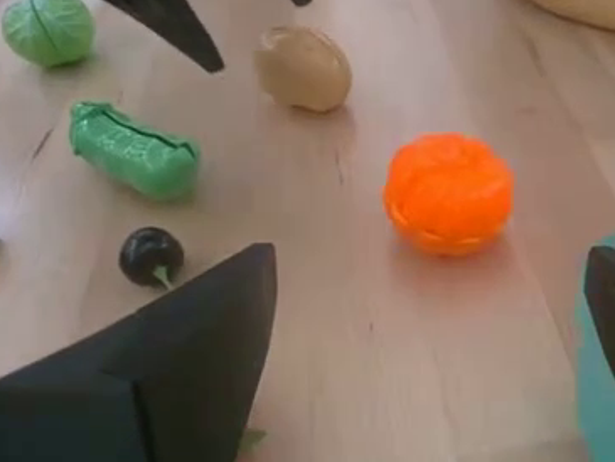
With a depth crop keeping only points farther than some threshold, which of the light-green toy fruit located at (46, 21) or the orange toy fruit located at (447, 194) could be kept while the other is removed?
the light-green toy fruit

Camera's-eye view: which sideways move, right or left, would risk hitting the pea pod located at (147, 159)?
left

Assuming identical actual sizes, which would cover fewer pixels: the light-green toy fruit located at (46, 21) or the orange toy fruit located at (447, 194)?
the light-green toy fruit

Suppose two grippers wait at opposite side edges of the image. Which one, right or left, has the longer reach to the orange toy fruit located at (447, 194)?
left

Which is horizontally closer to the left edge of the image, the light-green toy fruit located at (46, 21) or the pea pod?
the light-green toy fruit

